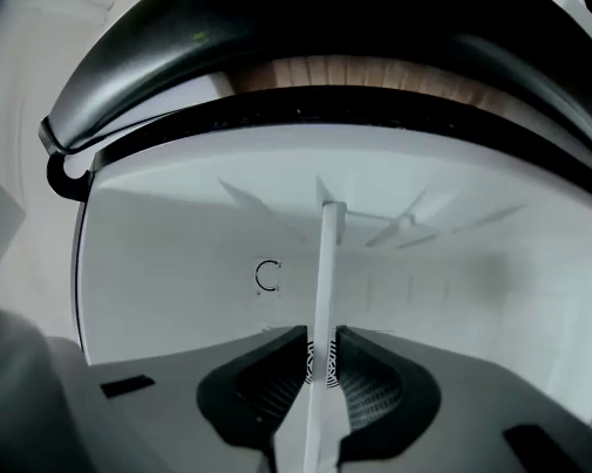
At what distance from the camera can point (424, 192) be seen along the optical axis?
0.07m

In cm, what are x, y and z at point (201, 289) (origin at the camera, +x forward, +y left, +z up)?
(26.5, 15.4, -8.4)

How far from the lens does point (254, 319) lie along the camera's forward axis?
0.824 feet

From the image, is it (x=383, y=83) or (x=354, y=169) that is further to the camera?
(x=383, y=83)

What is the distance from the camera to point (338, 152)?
0.06 metres

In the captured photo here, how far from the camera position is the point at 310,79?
0.51m

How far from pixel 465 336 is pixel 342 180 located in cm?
30.5

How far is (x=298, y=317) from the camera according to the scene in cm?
23.8

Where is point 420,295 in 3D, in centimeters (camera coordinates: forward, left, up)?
(20.6, -17.4, -8.4)

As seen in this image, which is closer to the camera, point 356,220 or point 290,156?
point 290,156

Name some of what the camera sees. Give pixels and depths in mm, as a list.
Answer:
- thin shelf [324, 273]: 92 mm

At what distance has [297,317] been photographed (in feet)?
0.78

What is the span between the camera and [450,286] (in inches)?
7.66

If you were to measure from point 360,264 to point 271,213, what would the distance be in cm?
16.6

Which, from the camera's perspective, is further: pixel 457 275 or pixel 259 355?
pixel 457 275

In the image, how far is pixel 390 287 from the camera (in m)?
0.22

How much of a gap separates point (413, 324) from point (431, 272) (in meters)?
0.08

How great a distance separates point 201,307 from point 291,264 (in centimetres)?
16.6
